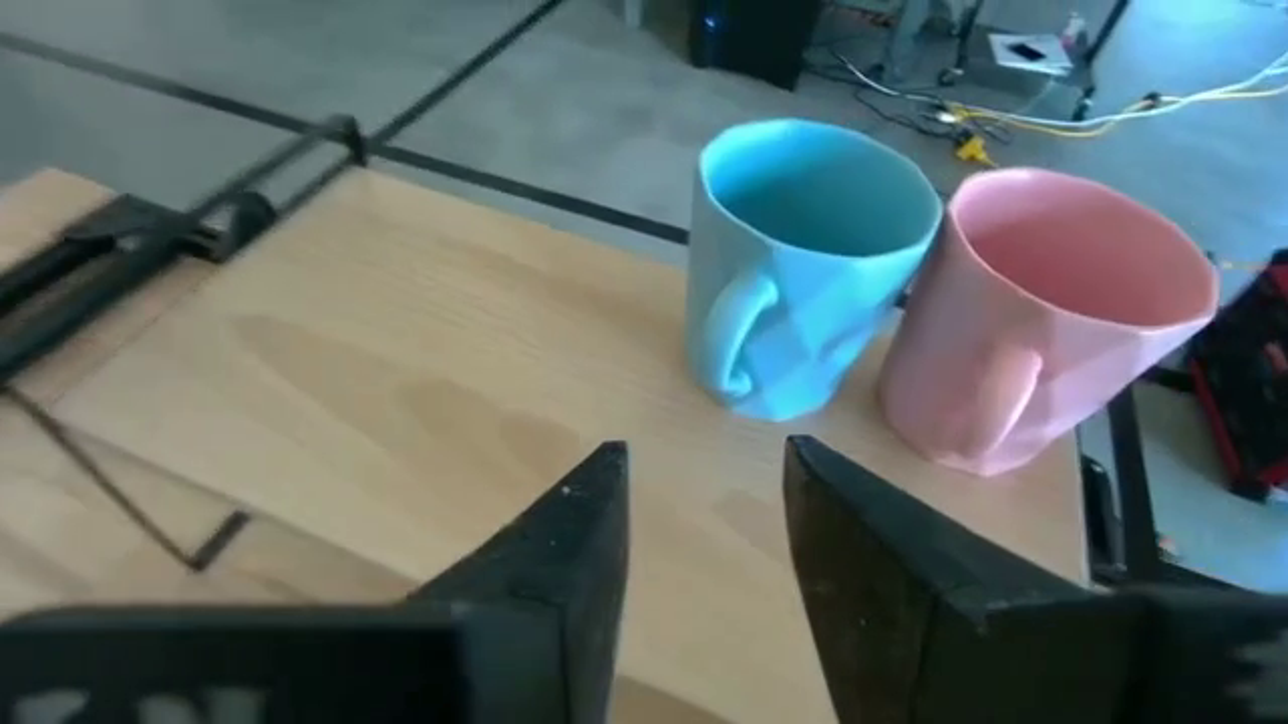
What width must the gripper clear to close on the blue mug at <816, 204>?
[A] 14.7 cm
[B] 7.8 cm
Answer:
B
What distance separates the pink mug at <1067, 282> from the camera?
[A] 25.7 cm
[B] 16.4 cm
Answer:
A
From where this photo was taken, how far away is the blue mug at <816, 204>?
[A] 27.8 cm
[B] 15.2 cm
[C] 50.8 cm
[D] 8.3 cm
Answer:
A
